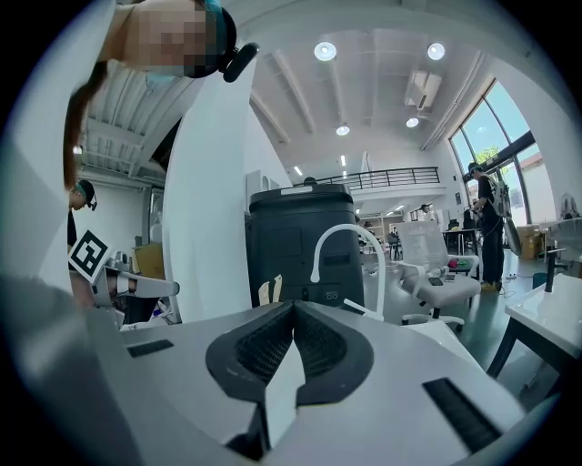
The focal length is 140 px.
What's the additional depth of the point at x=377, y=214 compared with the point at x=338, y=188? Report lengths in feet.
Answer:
16.6
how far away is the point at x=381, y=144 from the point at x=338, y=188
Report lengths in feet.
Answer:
20.6
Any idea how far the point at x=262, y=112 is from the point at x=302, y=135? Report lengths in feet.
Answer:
6.3
